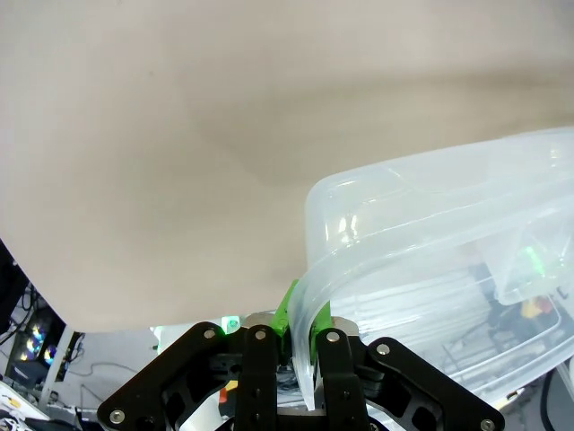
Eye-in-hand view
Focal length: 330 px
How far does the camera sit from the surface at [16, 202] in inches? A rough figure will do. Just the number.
13
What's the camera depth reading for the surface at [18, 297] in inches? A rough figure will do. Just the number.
44
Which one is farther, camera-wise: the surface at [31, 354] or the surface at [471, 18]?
surface at [31, 354]
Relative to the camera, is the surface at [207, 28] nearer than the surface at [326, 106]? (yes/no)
yes
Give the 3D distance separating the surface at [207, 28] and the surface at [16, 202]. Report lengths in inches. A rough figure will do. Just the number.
13
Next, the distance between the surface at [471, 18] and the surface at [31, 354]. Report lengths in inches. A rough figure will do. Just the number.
94
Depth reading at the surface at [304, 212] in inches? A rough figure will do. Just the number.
14
